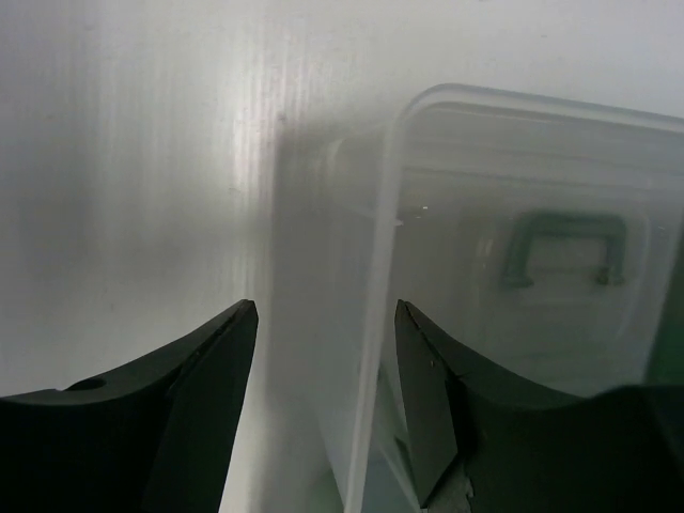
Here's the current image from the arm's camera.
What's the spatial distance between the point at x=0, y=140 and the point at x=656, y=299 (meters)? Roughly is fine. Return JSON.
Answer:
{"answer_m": 0.49}
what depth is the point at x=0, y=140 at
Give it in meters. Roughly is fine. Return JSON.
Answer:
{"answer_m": 0.19}
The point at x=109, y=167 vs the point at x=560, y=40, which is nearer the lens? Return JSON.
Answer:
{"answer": "point at x=109, y=167"}
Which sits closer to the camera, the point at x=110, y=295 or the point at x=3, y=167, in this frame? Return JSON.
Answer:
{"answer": "point at x=3, y=167"}
